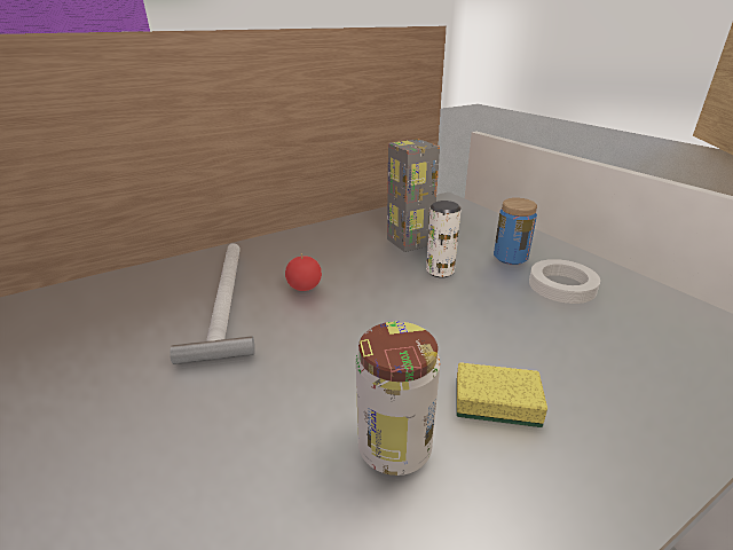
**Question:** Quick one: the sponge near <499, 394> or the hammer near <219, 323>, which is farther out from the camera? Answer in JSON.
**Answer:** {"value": "hammer"}

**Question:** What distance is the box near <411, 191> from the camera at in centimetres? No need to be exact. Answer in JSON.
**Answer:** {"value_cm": 84}

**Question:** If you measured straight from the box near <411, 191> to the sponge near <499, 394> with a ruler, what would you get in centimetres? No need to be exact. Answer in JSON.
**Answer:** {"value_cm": 45}

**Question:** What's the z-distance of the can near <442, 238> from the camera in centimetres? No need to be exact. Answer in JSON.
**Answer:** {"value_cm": 77}

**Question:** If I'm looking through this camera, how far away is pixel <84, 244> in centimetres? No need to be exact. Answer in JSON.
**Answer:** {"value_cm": 87}

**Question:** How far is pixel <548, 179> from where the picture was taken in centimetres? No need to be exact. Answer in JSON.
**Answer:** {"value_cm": 102}

